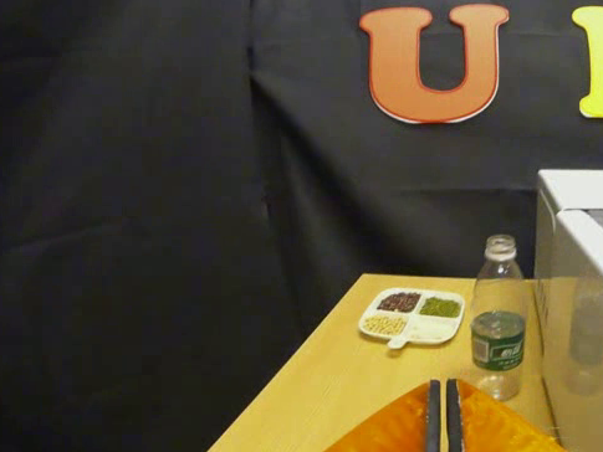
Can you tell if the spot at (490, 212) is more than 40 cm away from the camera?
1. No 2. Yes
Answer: 2.
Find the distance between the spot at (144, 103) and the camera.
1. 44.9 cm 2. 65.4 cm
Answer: 2.
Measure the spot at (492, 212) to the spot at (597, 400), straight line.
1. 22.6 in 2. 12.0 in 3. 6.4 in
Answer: 1.
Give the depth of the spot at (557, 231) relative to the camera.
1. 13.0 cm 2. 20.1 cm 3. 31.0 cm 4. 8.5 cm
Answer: 3.
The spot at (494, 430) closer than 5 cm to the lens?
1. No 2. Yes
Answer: 1.
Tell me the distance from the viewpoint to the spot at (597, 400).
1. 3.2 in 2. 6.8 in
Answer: 2.
